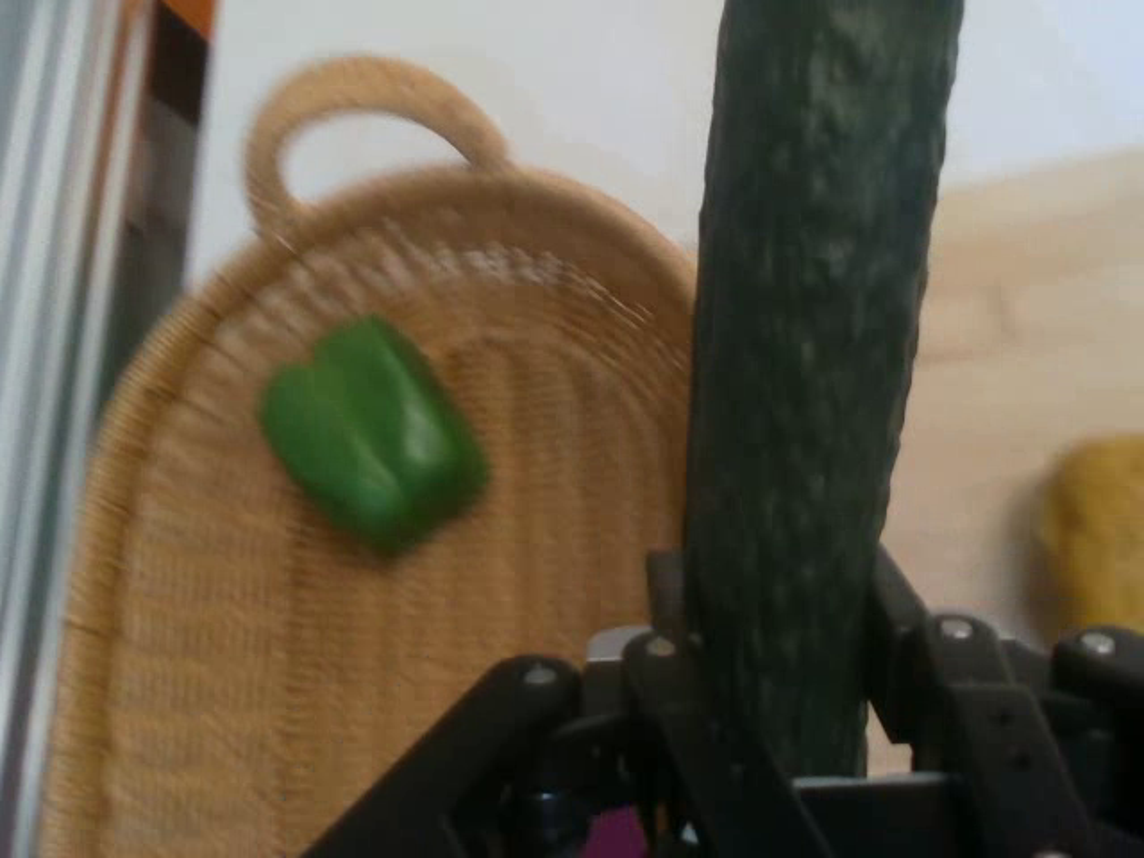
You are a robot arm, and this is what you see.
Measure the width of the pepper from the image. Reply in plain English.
The pepper measures 65 millimeters across.
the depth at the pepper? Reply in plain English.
In camera coordinates, the pepper has a depth of 394 millimeters.
